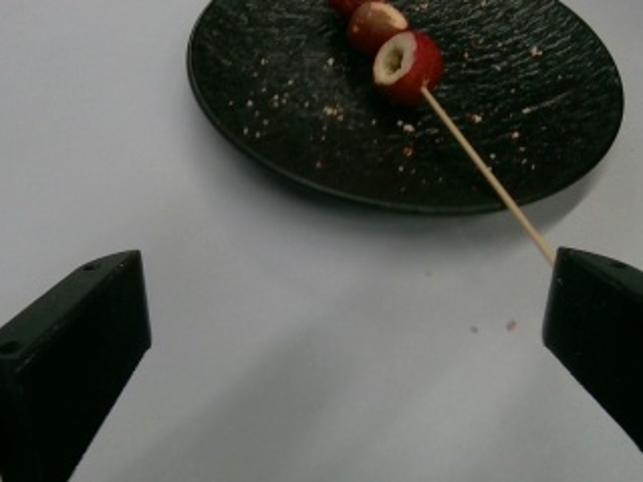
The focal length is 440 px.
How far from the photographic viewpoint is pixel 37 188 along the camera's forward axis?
0.603ft

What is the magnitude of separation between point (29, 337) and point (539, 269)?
6.91 inches

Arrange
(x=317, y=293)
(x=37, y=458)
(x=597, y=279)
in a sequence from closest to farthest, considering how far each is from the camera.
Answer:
(x=37, y=458) → (x=597, y=279) → (x=317, y=293)

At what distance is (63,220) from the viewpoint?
0.176 m

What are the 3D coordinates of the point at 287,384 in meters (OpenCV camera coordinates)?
(-0.012, 0.048, 0.146)

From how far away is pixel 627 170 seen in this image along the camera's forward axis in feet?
0.698

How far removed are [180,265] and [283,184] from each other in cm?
5.7

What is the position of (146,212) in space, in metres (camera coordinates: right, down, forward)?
(-0.074, -0.012, 0.180)

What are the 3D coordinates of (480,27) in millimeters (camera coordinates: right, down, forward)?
(90, -122, 252)

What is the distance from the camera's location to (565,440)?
14.3 cm

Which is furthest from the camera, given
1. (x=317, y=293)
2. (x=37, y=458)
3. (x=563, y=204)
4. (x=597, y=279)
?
(x=563, y=204)

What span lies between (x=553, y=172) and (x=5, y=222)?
0.225m

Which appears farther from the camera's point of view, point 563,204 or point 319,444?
point 563,204

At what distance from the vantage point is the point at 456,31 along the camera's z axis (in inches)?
9.89

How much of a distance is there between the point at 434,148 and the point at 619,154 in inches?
3.84

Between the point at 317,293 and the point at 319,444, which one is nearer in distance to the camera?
the point at 319,444

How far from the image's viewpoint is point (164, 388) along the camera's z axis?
14.2 centimetres

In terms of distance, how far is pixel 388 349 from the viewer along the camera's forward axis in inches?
6.13

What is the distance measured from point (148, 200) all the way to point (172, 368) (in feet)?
0.247

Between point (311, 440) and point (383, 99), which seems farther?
point (383, 99)

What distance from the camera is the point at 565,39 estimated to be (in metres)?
0.236

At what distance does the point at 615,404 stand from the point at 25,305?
0.177 metres

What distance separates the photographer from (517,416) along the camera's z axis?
14.7 cm
